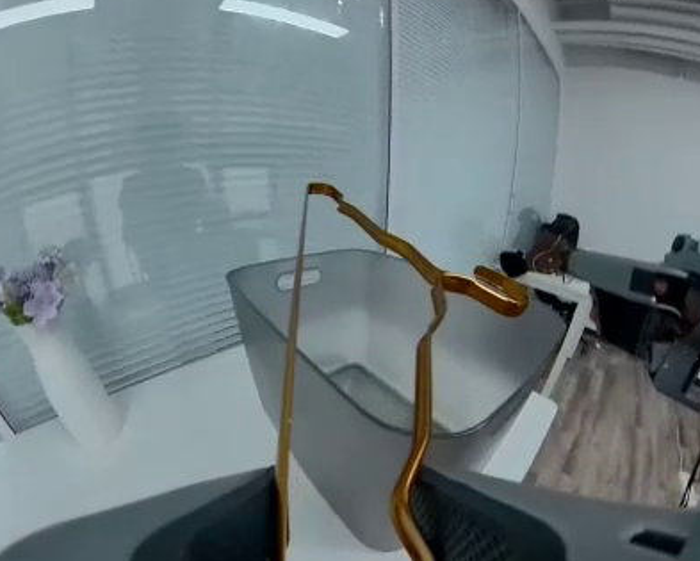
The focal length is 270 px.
Depth estimate for the spot at <362, 118>, please.
28.1 inches

What's the straight distance from the spot at <517, 478> over to the spot at <180, 285>?
27.1 inches

I need to know which of the spot at <175, 333> and the spot at <175, 422> is farther from the camera.
the spot at <175, 333>

What's the z-distance of the spot at <517, 478> from the camera?
10.6 inches

How far back from the lens is the spot at <148, 312>?
18.7 inches

Please determine how far apart the spot at <367, 342> and the spot at <175, 333> are.
16.5 inches

